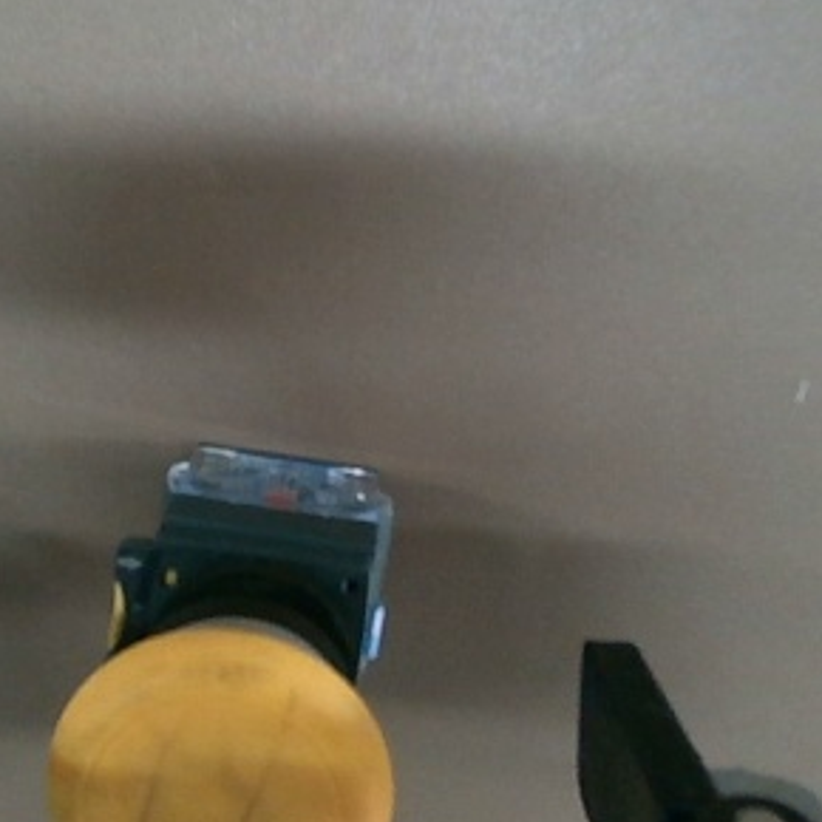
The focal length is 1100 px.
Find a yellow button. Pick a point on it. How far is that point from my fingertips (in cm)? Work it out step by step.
Where the fingertips would meet: at (269, 670), depth ≈ 16.4 cm
Yellow button: at (216, 761), depth ≈ 11.7 cm
Ahead = object depth - fingertip depth = 11.7 - 16.4 = -4.7 cm
Right of the fingertips ≈ -0.3 cm
Down from the fingertips ≈ -0.7 cm
Distance = sqrt(ahead^2 + right^2 + down^2) = sqrt((-4.7)^2 + (-0.3)^2 + (-0.7)^2) = 4.8 cm
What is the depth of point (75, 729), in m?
0.119
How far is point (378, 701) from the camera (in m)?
0.199
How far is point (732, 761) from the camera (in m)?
0.201
